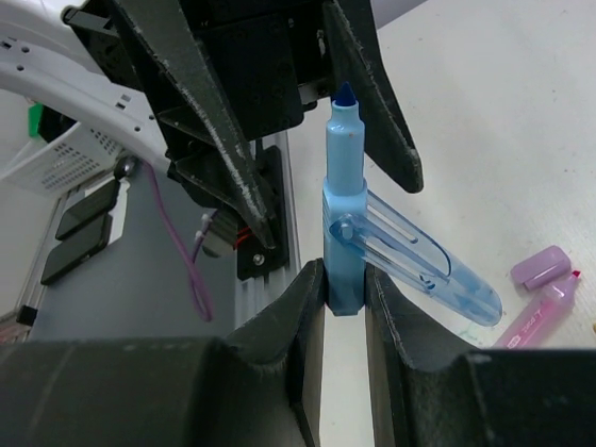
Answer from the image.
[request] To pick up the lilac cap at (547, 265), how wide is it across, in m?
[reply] The span of the lilac cap at (547, 265) from edge to edge is 0.022 m.
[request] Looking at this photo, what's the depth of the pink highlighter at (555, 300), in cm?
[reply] The pink highlighter at (555, 300) appears at a camera distance of 31.6 cm.
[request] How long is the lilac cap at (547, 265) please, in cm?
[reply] The estimate for the length of the lilac cap at (547, 265) is 4.5 cm.
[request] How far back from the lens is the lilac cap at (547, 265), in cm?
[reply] From the lens, the lilac cap at (547, 265) is about 32.9 cm away.
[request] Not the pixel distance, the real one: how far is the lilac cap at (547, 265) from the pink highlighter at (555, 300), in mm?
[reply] The direct distance between the lilac cap at (547, 265) and the pink highlighter at (555, 300) works out to 28 mm.
